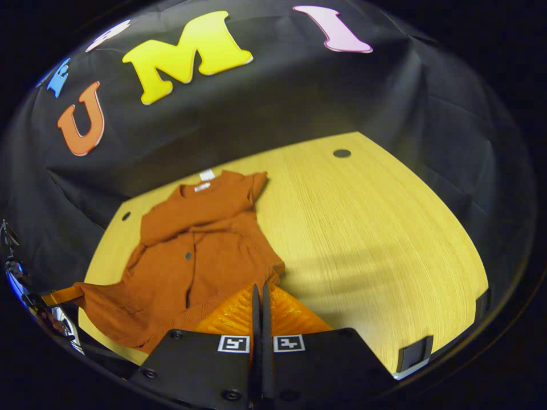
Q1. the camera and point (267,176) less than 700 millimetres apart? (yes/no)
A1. yes

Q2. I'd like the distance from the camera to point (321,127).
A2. roughly 572 millimetres

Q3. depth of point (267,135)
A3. roughly 575 millimetres

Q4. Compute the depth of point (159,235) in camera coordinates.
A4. roughly 401 millimetres

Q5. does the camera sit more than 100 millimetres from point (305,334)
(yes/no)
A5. no

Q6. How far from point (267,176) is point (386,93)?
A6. roughly 575 millimetres

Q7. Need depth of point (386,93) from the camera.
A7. roughly 443 millimetres

